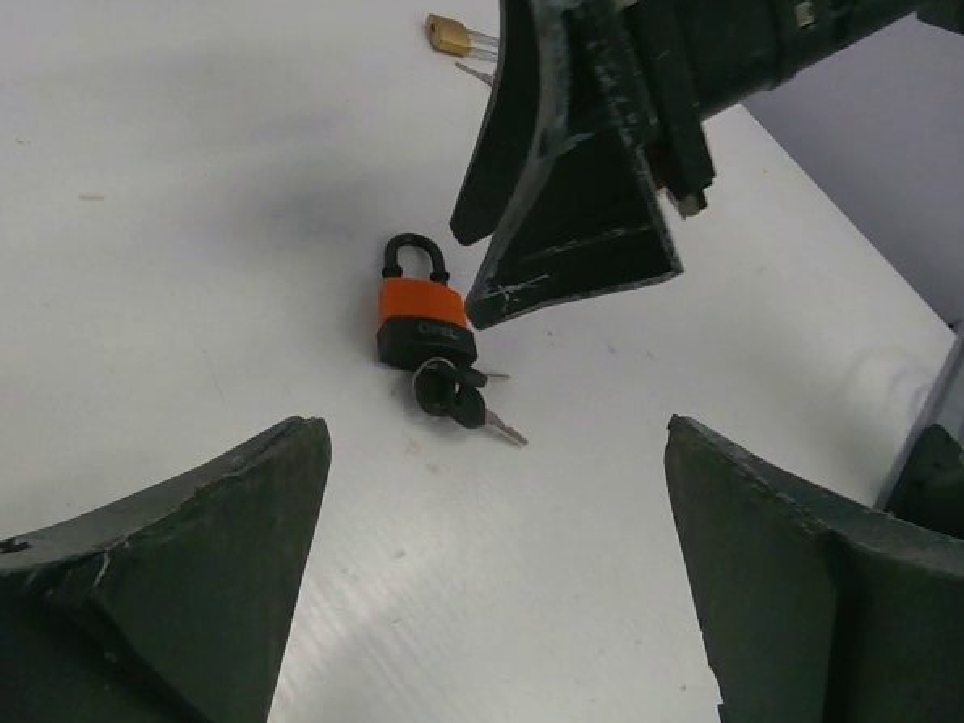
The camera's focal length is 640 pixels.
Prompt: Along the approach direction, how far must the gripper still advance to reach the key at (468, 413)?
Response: approximately 8.2 centimetres

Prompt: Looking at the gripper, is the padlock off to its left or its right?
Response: left

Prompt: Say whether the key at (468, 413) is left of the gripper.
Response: yes

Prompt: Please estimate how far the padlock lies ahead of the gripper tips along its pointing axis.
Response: approximately 12.5 centimetres

